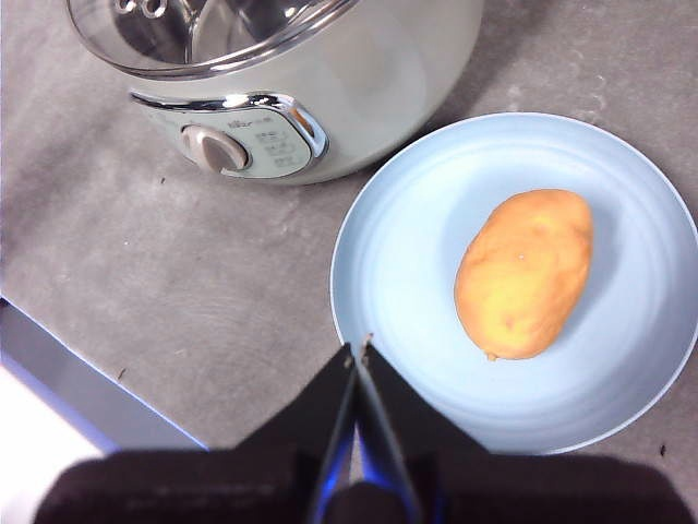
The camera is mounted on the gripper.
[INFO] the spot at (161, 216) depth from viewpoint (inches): 15.9
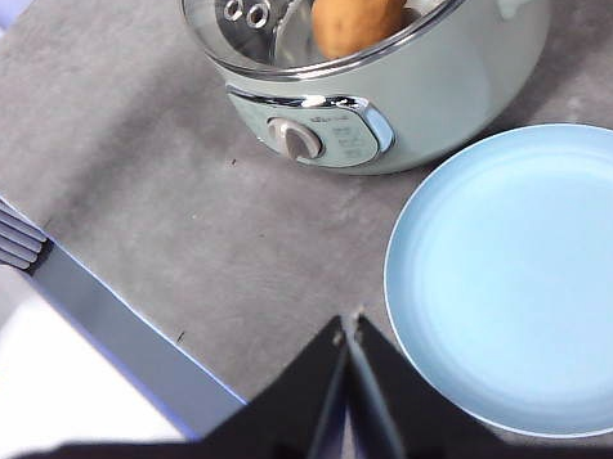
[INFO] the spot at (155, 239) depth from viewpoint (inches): 20.7
